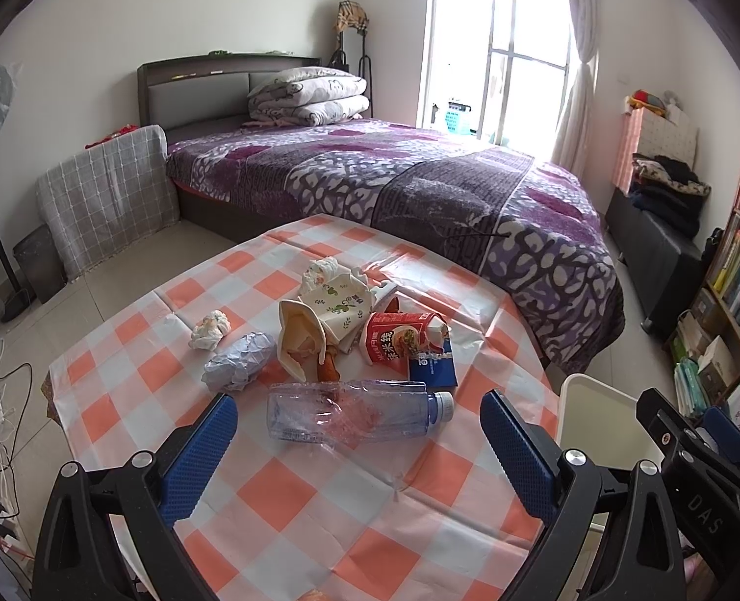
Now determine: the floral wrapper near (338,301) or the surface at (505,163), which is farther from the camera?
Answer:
the surface at (505,163)
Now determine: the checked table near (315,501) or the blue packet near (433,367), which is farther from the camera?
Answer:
the blue packet
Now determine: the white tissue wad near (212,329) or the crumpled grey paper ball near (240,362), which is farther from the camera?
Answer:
the white tissue wad
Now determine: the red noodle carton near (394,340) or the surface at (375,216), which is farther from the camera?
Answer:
the surface at (375,216)
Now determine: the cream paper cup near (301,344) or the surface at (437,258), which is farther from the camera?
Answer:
the surface at (437,258)
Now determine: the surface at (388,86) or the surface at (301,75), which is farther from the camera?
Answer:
the surface at (388,86)
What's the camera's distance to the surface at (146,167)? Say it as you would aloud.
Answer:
nine hundred eighty-five millimetres
